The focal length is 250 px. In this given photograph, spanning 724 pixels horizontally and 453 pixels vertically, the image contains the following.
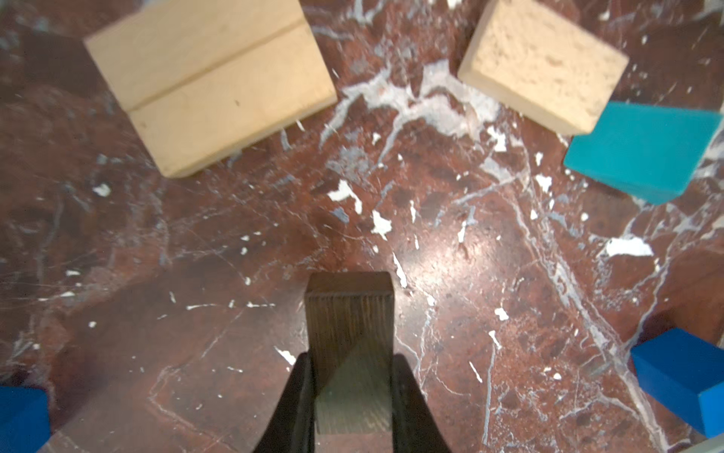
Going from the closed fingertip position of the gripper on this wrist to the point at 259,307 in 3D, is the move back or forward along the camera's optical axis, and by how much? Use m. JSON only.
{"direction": "forward", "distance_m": 0.036}

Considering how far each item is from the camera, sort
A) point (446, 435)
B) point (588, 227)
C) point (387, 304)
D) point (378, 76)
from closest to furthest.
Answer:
point (387, 304), point (378, 76), point (588, 227), point (446, 435)

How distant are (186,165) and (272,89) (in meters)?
0.04

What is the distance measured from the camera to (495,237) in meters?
0.13

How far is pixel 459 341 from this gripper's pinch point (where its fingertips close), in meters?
0.07

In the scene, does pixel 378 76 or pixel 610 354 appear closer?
pixel 378 76

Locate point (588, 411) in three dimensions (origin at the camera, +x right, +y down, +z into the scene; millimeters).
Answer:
(141, 107, 157)

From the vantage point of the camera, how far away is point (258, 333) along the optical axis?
0.13m

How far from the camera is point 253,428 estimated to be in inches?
5.72

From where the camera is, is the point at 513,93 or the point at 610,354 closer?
the point at 513,93

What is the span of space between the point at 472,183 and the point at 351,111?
0.07 m

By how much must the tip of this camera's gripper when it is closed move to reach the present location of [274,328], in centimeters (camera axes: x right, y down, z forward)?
(-4.4, -0.1, 3.9)

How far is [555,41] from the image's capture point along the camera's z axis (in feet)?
0.32

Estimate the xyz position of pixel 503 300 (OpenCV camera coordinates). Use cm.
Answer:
(7.7, 3.8, 13.7)

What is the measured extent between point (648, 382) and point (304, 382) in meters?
0.20

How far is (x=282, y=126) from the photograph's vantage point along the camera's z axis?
0.354 ft

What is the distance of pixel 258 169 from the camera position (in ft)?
0.38

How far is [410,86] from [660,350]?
0.631 ft

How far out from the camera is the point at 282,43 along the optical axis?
0.304 feet

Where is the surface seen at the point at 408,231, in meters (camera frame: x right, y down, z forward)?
(0.024, 0.003, 0.126)

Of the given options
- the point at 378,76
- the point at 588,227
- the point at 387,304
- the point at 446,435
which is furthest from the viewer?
the point at 446,435

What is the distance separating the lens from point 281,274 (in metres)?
0.13

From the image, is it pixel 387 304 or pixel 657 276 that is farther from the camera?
pixel 657 276

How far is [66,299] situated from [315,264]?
0.12 metres

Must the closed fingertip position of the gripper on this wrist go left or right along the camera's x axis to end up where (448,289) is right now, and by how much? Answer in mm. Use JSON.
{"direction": "right", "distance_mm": 47}

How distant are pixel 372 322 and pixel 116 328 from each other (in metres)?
0.14

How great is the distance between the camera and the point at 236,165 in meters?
0.12
